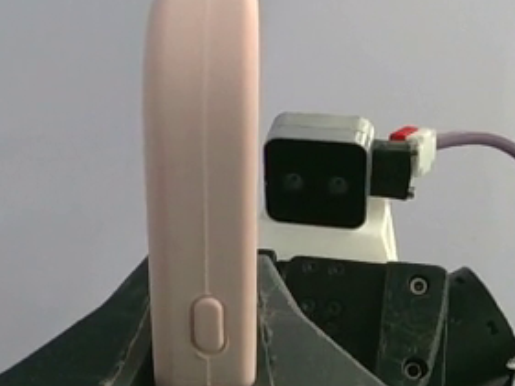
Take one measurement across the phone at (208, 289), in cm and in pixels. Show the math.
True span: about 1.2 cm
Opposite edges: (151, 289), (255, 289)
Apparent span = 255 - 151 = 104 px
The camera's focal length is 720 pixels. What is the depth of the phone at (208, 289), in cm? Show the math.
Depth = focal length * true span / apparent span = 720 * 1.2 / 104 = 8.3 cm
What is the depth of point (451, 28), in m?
0.819
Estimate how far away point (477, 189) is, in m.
0.849
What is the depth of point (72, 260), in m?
0.796
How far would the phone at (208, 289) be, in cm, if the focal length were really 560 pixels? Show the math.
Depth = focal length * true span / apparent span = 560 * 1.2 / 104 = 6.5 cm
